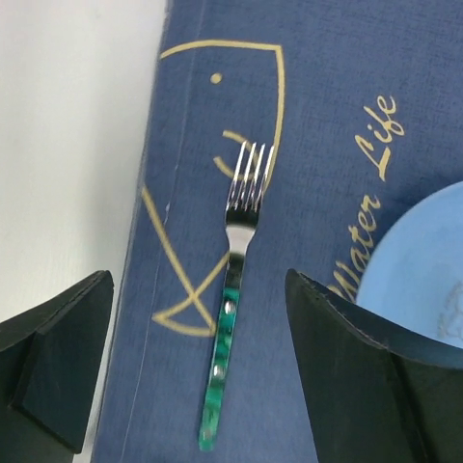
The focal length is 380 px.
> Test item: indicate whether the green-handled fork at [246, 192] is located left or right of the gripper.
With respect to the fingers, the green-handled fork at [246, 192] is located on the right.
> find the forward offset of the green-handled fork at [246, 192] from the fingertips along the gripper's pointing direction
Along the gripper's pointing direction, the green-handled fork at [246, 192] lies ahead of the fingertips by 4.3 inches.
